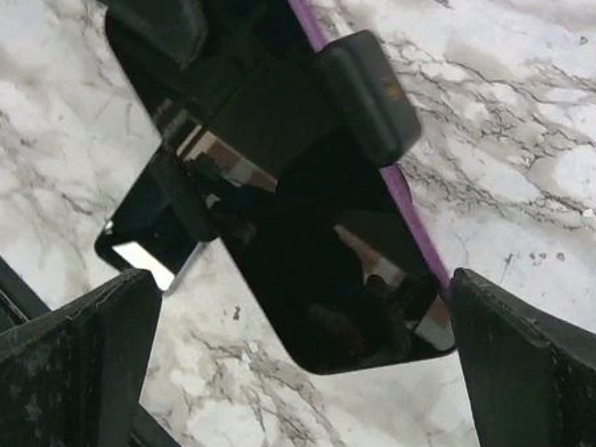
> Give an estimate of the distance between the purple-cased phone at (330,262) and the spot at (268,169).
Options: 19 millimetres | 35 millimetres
35 millimetres
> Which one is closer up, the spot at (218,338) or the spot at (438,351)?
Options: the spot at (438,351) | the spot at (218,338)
the spot at (438,351)
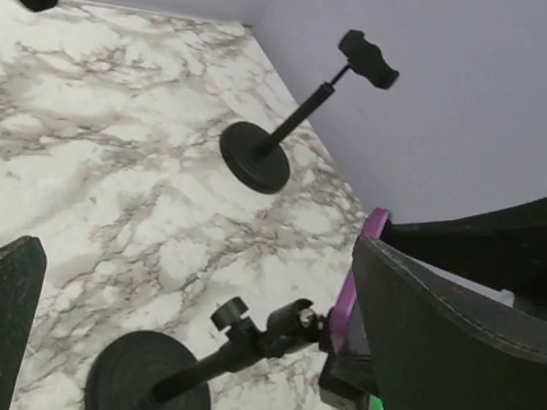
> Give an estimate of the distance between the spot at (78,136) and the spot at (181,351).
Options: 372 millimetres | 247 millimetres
247 millimetres
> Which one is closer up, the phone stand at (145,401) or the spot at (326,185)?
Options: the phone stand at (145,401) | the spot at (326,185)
the phone stand at (145,401)
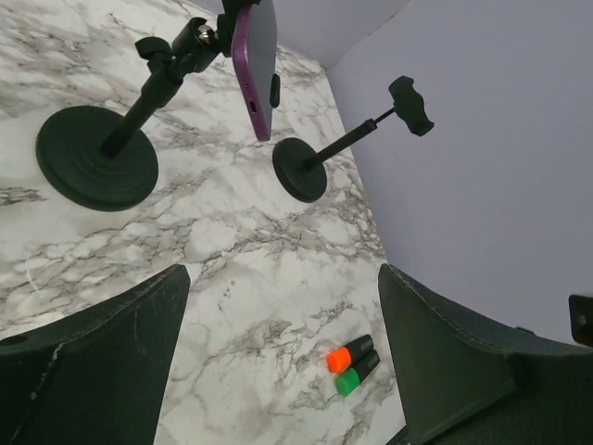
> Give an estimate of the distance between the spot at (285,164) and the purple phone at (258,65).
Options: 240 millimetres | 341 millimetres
341 millimetres
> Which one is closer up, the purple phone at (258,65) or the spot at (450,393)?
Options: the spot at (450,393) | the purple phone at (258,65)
the spot at (450,393)
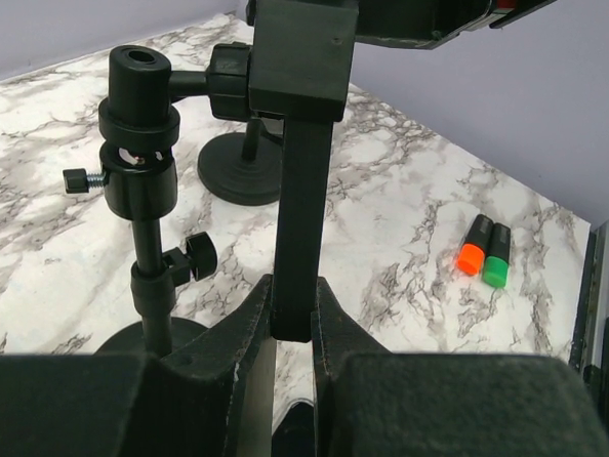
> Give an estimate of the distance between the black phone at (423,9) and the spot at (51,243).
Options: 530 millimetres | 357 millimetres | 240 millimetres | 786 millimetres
357 millimetres
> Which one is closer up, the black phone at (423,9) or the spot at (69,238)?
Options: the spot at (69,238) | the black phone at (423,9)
the black phone at (423,9)
